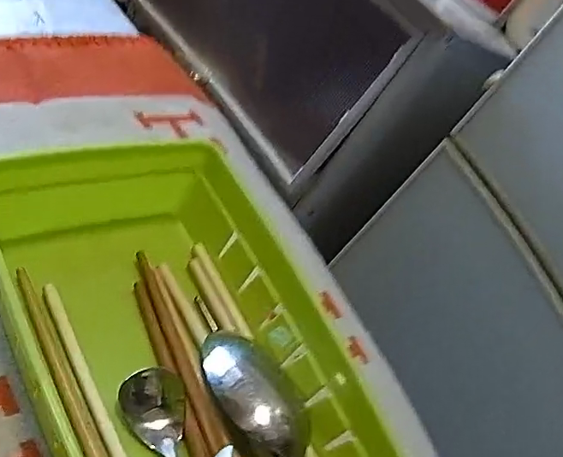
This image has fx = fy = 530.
[INFO] the point at (74, 428) camera depth (centimeters): 17.1
[INFO] depth to the point at (322, 417) (centimeters): 21.1
[INFO] the point at (496, 112) distance from the point at (92, 351) (centimeters): 49.9
[INFO] closer to camera (the point at (92, 351) vs the point at (519, 301)): point at (92, 351)
[INFO] viewer distance to the point at (496, 112) (centimeters): 54.0
